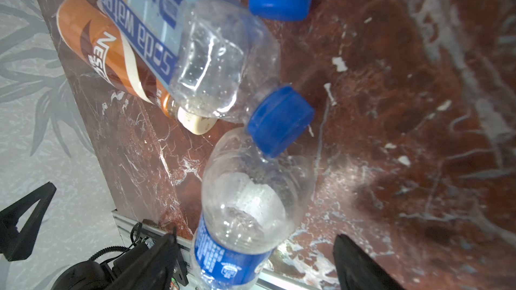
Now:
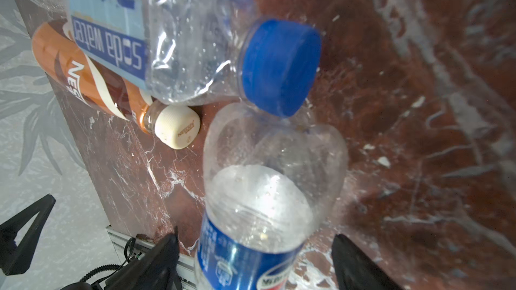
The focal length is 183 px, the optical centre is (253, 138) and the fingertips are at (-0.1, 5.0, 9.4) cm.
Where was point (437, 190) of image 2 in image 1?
[455, 190]
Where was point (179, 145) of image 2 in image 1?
[199, 130]
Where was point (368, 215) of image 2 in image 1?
[383, 210]
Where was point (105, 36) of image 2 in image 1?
[138, 26]
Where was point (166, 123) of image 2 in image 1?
[188, 114]
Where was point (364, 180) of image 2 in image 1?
[382, 178]
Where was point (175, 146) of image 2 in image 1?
[196, 131]
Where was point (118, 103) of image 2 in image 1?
[142, 84]
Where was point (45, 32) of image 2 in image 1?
[72, 5]
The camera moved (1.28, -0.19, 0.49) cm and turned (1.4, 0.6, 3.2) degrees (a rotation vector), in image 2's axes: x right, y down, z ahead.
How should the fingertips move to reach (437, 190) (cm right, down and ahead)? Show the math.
Match in image 1: (455, 190)
Lens distortion: small
With the camera's turn undone = (455, 190) rotated by (-1.4, -0.6, -3.2) degrees = (455, 183)
Shift in x = 455 - 437 = 18 px
Pixels from centre = 455 - 253 = 202 px
Depth = (focal length × move right - pixels from centre × move ahead) / shift = (183 × 1.28 - 202 × 0.49) / 18 = (234.24 - 98.98) / 18 = 135.26 / 18 = 7.5 cm
Right of the camera = (x - centre x) × depth / focal length = (437 - 253) × 7.5 / 183 = 7.5 cm
Down from the camera = (y - centre y) × depth / focal length = (190 - 138) × 7.5 / 183 = 2.1 cm
Offset = (right, down, depth) - fingertips = (7.5, 2.1, 7.5) - (-0.1, 5.0, 9.4) = (7.6, -2.9, -1.9) cm
If I closed now, would that point be between the fingertips? no
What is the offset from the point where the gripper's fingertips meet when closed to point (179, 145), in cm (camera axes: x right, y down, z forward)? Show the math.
Match in image 1: (199, 130)
Lens distortion: small
With the camera's turn undone = (199, 130) rotated by (-1.4, -0.6, -3.2) degrees = (197, 138)
Shift in x = 197 - 179 = 18 px
Pixels from centre = 197 - 253 = -56 px
Depth = (focal length × move right - pixels from centre × move ahead) / shift = (183 × 1.28 - (-56) × 0.49) / 18 = (234.24 - (-27.44)) / 18 = 261.68 / 18 = 14.5 cm
Right of the camera = (x - centre x) × depth / focal length = (179 - 253) × 14.5 / 183 = -5.9 cm
Down from the camera = (y - centre y) × depth / focal length = (145 - 138) × 14.5 / 183 = 0.6 cm
Offset = (right, down, depth) - fingertips = (-5.9, 0.6, 14.5) - (-0.1, 5.0, 9.4) = (-5.8, -4.4, 5.1) cm
If I closed now, would that point be between the fingertips? no
